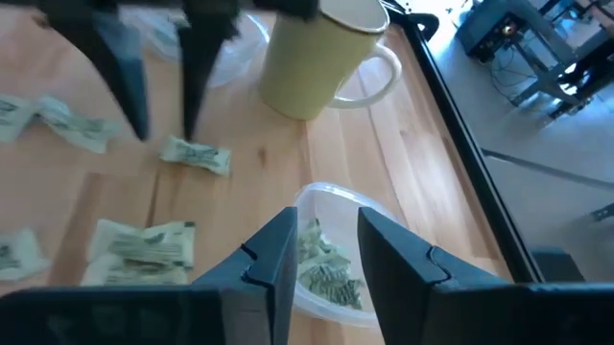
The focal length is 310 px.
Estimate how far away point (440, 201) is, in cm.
35.0
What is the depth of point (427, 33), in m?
0.592
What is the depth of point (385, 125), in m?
0.389
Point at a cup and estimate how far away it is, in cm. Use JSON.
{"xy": [320, 47], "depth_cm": 26.0}
